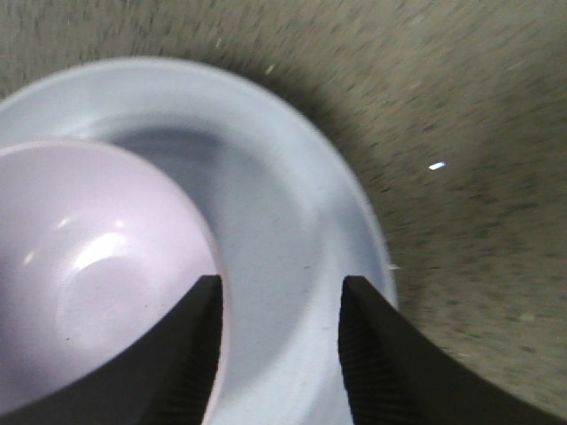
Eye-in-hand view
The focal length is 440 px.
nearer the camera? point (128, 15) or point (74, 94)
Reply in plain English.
Point (74, 94), it seems.
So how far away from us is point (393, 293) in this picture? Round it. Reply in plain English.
17 centimeters, roughly.
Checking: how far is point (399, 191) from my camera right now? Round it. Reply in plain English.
Estimated at 20 centimeters.
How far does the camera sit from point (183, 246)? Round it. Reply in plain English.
Estimated at 19 centimeters.
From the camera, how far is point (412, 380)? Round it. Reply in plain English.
Approximately 7 centimeters.
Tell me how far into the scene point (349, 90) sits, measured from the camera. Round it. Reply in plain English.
Somewhere near 21 centimeters.
